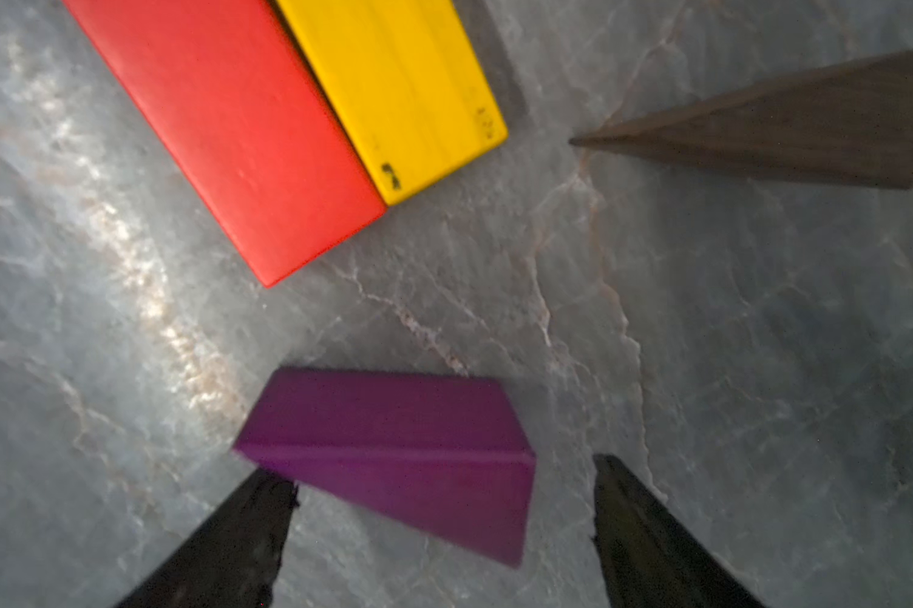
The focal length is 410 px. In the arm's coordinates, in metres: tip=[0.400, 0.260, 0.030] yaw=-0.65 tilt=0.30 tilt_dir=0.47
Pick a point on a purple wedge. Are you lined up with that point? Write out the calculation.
Purple wedge: at (407, 452)
Where the gripper would land: (428, 437)
Error right in the image ≈ -0.008 m
Error up in the image ≈ 0.017 m (as if seen from straight overhead; perspective puts the point's pixel below the landing spot)
Image right, in the arm's axes = (cos(yaw), sin(yaw)) = (cos(-0.65), sin(-0.65)) = (0.796, -0.605)
Image up, in the arm's axes = (-sin(yaw), cos(yaw)) = (0.605, 0.796)
Move = error right * image right + error up * image up = -0.008 * (0.796, -0.605) + 0.017 * (0.605, 0.796) = (0.004, 0.018) m
New position = tip + move = (0.400, 0.260) + (0.004, 0.018) = (0.404, 0.278) m
Length of the move = sqrt(0.004^2 + 0.018^2) = 0.018 m
Lined up (within 0.02 m)? 0.018 < 0.02, so yes
